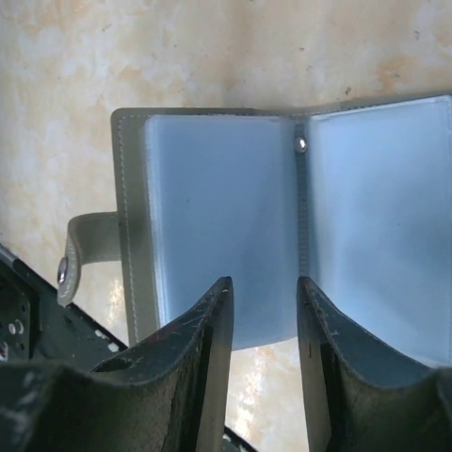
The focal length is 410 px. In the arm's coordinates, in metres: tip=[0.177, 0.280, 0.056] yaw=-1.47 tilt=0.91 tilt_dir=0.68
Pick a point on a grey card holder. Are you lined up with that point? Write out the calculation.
Grey card holder: at (341, 193)
Going straight down, the gripper lands at: (308, 268)
Offset right in the image ≈ 0.016 m
Offset up in the image ≈ 0.033 m
Image right, in the arm's axes = (cos(yaw), sin(yaw)) = (cos(-1.47), sin(-1.47)) = (0.101, -0.995)
Image up, in the arm's axes = (-sin(yaw), cos(yaw)) = (0.995, 0.101)
Move = offset right × image right + offset up × image up = 0.016 × (0.101, -0.995) + 0.033 × (0.995, 0.101) = (0.034, -0.013) m
Target = tip + move = (0.177, 0.280) + (0.034, -0.013) = (0.211, 0.267) m
Length of the move = √(0.034² + (-0.013)²) = 0.036 m
Lined up (within 0.02 m)? 0.036 ≥ 0.02, so no
